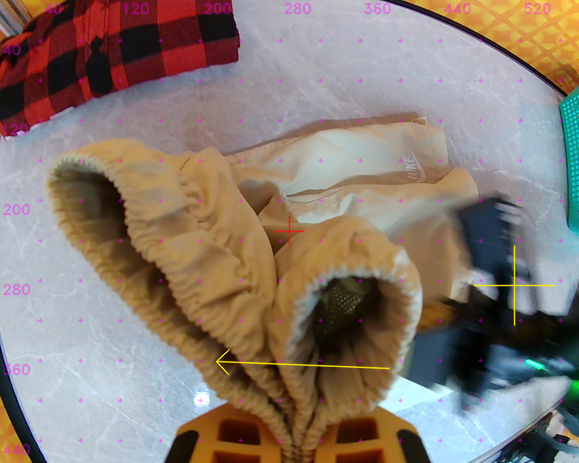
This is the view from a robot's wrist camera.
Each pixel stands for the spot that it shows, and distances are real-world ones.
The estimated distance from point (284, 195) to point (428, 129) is 18 cm.
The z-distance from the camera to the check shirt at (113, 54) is 19 cm.
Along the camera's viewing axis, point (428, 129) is 28 cm out.
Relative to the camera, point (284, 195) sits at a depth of 25 cm.
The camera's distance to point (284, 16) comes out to 26 cm.
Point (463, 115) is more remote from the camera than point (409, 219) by 4 cm.
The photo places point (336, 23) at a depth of 27 cm.
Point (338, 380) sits 7 cm from the camera.
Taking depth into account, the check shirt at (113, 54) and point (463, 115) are 39 cm apart.
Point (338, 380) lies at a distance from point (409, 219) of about 23 cm.
